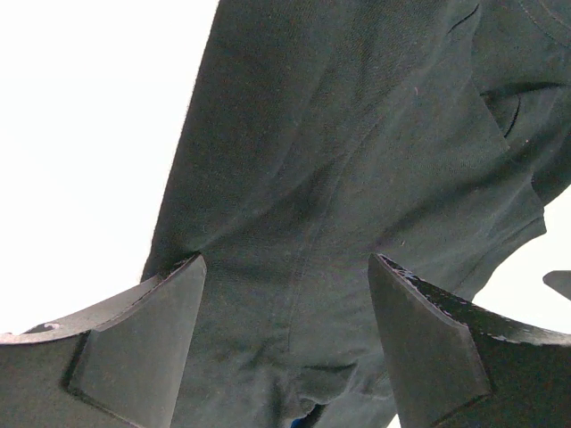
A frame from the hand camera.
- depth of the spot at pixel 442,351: 7.7cm
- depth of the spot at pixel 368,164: 14.8cm
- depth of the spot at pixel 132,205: 12.7cm
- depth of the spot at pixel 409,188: 17.1cm
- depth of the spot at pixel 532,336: 6.1cm
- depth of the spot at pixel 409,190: 17.2cm
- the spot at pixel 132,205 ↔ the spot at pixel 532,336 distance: 12.3cm
